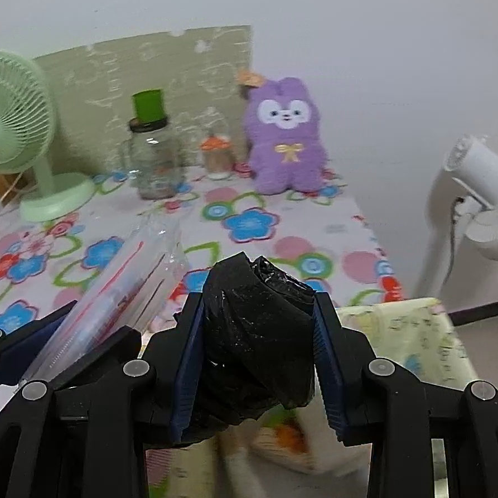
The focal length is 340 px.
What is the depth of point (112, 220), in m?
0.54
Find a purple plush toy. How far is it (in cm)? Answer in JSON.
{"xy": [287, 138], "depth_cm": 57.0}
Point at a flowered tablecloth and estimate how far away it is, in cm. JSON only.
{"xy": [250, 224], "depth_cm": 51.9}
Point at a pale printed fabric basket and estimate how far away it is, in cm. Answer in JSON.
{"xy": [422, 336], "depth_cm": 24.6}
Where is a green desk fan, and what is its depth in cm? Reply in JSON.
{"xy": [7, 129], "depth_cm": 41.5}
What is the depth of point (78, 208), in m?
0.58
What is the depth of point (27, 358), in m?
0.11
